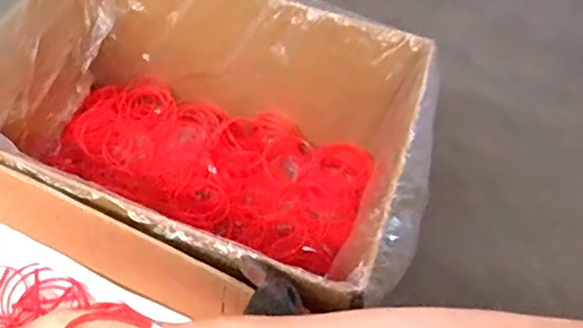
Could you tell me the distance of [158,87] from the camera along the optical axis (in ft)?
3.384

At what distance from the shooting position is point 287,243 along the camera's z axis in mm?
900

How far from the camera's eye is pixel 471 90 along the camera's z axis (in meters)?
1.318

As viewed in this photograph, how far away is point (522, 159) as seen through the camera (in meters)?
1.230

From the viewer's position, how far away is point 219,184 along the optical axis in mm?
938

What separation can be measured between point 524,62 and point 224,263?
1.032 metres

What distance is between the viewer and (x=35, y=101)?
0.836m

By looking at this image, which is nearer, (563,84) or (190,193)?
(190,193)

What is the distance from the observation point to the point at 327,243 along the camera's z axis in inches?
36.34

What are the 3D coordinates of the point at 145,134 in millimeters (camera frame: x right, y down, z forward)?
(-266, -53, 1019)

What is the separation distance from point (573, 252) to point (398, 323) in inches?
32.48

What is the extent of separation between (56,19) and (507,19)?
1.040 metres

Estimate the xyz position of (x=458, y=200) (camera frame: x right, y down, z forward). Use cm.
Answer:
(27.9, 5.9, 110.2)

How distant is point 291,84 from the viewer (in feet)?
3.143

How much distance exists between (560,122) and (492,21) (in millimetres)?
271

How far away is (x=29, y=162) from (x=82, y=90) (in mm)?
360

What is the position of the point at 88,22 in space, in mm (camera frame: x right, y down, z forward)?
(-348, -242, 938)

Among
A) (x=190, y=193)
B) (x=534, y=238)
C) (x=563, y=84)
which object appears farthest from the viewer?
(x=563, y=84)

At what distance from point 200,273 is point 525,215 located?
0.748 meters

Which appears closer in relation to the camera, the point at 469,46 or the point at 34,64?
the point at 34,64

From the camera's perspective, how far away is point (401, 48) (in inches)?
34.12

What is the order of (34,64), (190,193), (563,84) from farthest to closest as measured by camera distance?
(563,84) → (190,193) → (34,64)

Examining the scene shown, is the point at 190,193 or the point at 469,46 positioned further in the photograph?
the point at 469,46
